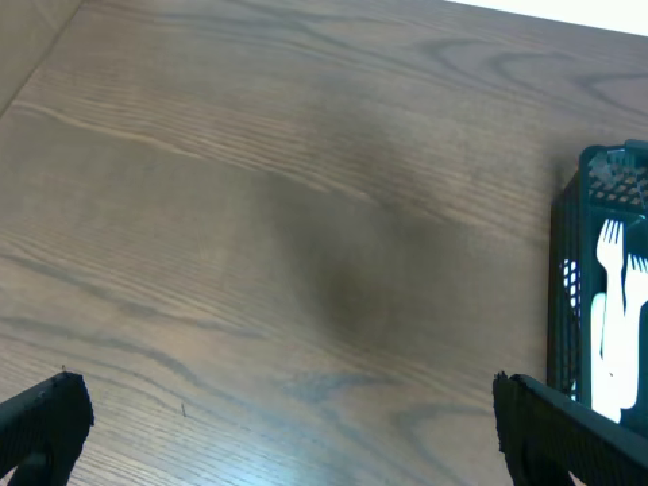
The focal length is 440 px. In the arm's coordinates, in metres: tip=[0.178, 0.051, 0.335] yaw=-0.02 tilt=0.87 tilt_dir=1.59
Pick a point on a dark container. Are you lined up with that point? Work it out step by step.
Dark container: at (564, 311)
Going straight down, the gripper lands at: (299, 426)
Error right in the image ≈ 0.249 m
Error up in the image ≈ 0.101 m
Image right, in the arm's axes = (cos(yaw), sin(yaw)) = (cos(-0.02), sin(-0.02)) = (1.000, -0.020)
Image up, in the arm's axes = (-sin(yaw), cos(yaw)) = (0.020, 1.000)
Move = error right * image right + error up * image up = 0.249 * (1.000, -0.020) + 0.101 * (0.020, 1.000) = (0.251, 0.096) m
Goal = tip + move = (0.178, 0.051) + (0.251, 0.096) = (0.429, 0.147) m
Distance to move = sqrt(0.251^2 + 0.096^2) = 0.269 m
Lined up (within 0.02 m)? 0.269 >= 0.02, so no
